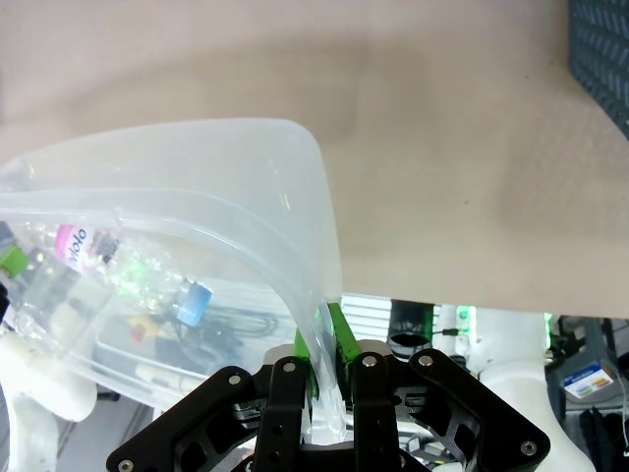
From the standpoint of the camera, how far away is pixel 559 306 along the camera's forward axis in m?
0.365

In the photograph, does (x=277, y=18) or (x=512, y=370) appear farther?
(x=512, y=370)

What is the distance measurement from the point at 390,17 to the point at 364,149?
0.385 ft

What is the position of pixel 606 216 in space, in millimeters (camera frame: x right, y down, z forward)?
(295, -27, 273)

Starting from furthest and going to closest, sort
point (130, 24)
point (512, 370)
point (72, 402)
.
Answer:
point (72, 402) → point (512, 370) → point (130, 24)

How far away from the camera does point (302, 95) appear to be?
11.02 inches

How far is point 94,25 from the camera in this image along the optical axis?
25.8 cm

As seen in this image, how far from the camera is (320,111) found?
0.286m

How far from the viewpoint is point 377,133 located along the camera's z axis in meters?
0.287

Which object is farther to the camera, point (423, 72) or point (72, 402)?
point (72, 402)

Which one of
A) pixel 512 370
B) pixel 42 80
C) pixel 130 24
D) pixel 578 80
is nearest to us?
pixel 578 80

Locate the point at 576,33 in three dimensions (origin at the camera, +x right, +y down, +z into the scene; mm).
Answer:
(196, -157, 180)

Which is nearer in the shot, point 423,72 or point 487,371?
point 423,72

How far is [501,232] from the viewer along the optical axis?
32.1 cm

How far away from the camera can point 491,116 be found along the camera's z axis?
251mm

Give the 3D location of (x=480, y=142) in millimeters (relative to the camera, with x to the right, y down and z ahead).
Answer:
(138, -85, 268)

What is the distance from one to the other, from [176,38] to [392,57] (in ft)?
0.612

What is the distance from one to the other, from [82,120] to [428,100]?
0.378 m

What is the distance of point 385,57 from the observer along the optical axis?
0.795ft

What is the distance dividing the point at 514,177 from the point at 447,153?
0.219 feet

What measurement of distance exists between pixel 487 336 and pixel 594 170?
33.2 centimetres

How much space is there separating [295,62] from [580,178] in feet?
0.895

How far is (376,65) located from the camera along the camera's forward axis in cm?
24.8
